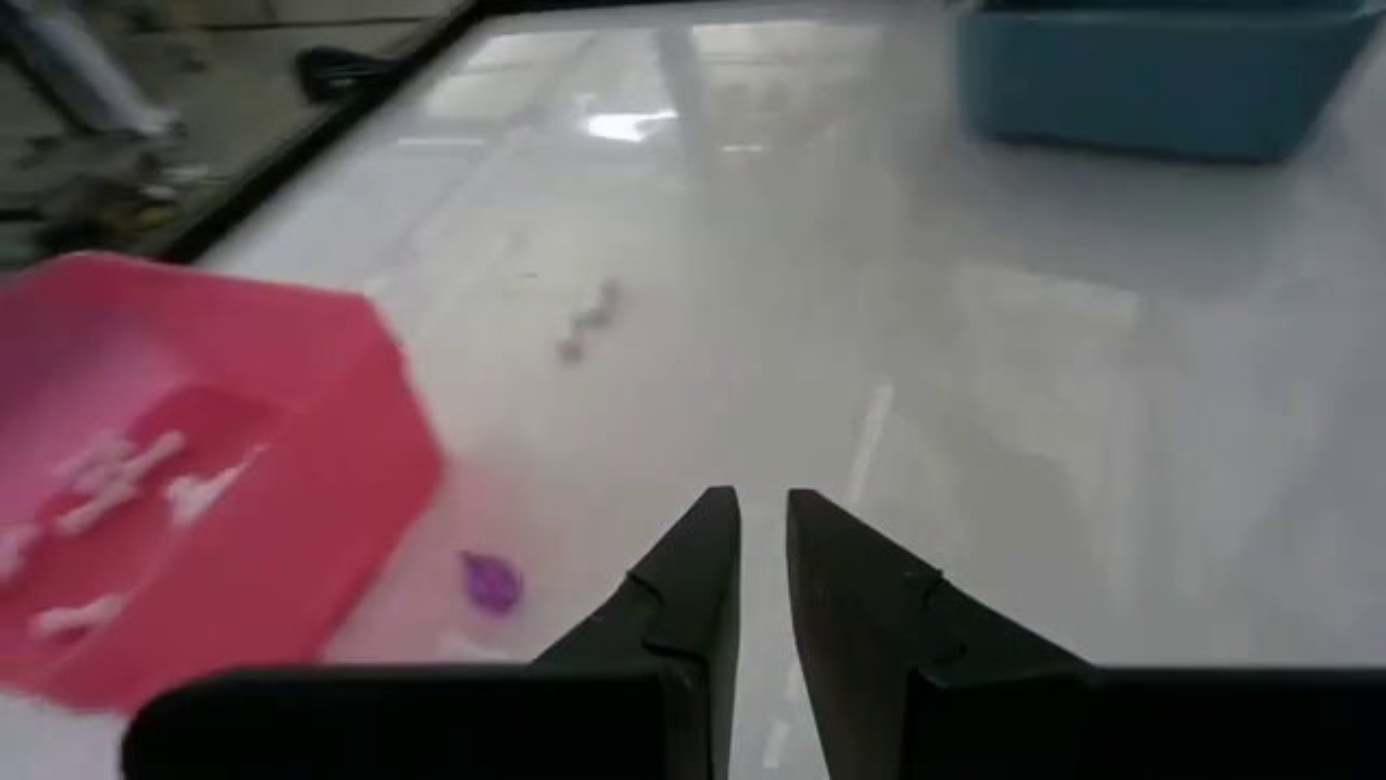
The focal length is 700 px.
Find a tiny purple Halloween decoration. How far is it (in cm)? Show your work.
Pixel: (492, 581)
Endpoints: (490, 555), (490, 612)
Size in pixels = 612 - 555 = 57 px
Physical size ≈ 1.7 cm
Distance from the camera = focal length * physical size / size in pixels = 700 * 1.7 / 57 = 20.9 cm
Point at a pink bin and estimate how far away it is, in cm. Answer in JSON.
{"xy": [152, 349], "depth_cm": 29.9}
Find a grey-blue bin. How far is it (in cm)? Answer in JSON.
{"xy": [1181, 76], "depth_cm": 25.7}
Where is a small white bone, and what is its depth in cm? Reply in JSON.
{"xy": [55, 620], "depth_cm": 23.0}
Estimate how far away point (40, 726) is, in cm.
21.5
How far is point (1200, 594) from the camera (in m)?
0.176
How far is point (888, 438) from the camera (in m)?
0.225
